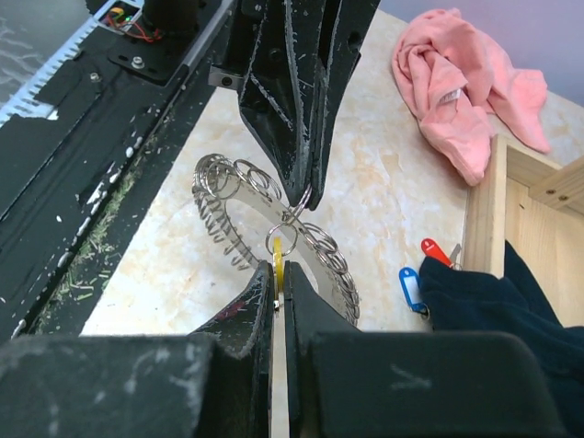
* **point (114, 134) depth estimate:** 0.376 metres
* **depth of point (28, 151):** 0.338 metres
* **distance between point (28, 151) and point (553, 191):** 0.630 metres
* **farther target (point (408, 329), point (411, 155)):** point (411, 155)
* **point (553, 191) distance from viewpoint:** 0.491 metres
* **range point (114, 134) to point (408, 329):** 0.369 metres
